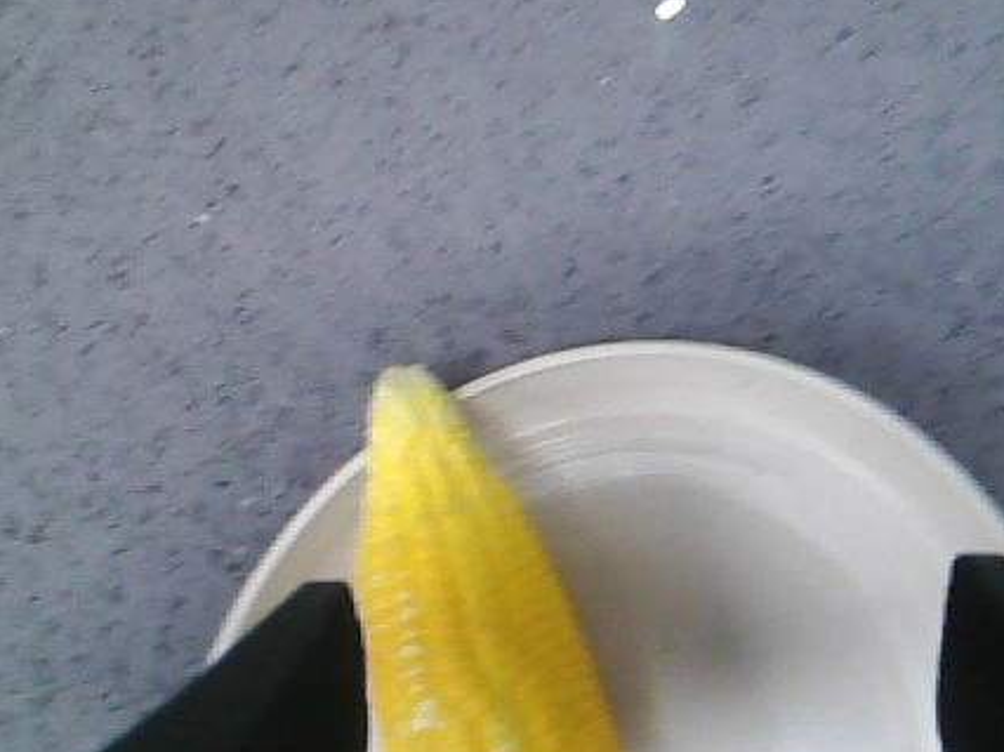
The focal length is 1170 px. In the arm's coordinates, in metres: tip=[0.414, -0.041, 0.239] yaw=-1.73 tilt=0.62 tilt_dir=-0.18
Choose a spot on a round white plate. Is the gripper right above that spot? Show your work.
Round white plate: at (755, 531)
Going straight down, the gripper lands at: (617, 643)
Offset right in the image ≈ 0.032 m
Offset up in the image ≈ 0.025 m
Image right, in the arm's axes = (cos(yaw), sin(yaw)) = (cos(-1.73), sin(-1.73)) = (-0.159, -0.987)
Image up, in the arm's axes = (-sin(yaw), cos(yaw)) = (0.987, -0.159)
Move = offset right × image right + offset up × image up = 0.032 × (-0.159, -0.987) + 0.025 × (0.987, -0.159) = (0.020, -0.036) m
Target = tip + move = (0.414, -0.041) + (0.020, -0.036) = (0.434, -0.077) m
Distance to move = √(0.020² + (-0.036)²) = 0.041 m
Lined up (within 0.02 m)? 0.041 ≥ 0.02, so no
